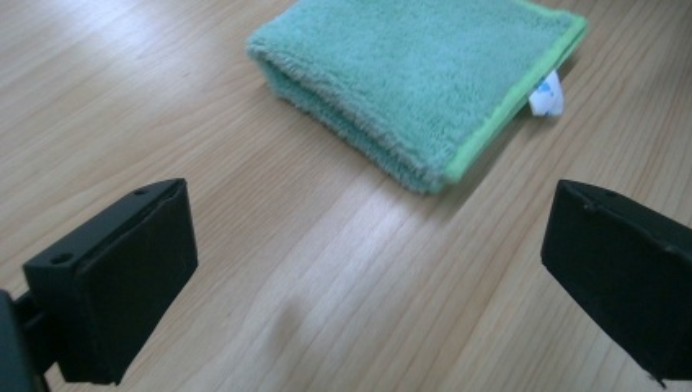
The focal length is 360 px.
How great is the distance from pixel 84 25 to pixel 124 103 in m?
0.087

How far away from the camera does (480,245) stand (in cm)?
14.7

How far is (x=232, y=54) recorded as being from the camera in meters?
0.211

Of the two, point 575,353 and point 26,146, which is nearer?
point 575,353

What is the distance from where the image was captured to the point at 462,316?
13.5 centimetres

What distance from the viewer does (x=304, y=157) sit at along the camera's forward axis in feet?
0.568

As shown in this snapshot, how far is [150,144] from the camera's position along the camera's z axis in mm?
183

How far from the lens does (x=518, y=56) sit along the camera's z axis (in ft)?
0.554

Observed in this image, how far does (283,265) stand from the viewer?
0.149m

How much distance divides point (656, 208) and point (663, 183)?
0.014m

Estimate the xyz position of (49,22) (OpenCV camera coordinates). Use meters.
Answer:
(-0.200, -0.118, 0.238)

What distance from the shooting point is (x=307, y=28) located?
0.567 feet

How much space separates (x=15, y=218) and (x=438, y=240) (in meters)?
0.198

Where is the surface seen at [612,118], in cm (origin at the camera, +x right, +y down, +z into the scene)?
(13.1, -3.8, 17.3)

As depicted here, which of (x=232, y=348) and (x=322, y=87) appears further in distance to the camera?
(x=322, y=87)

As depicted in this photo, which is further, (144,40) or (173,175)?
(144,40)

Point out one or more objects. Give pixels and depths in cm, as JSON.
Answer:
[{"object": "cloth", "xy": [425, 77], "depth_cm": 16.1}]

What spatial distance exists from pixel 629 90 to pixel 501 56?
0.073 metres
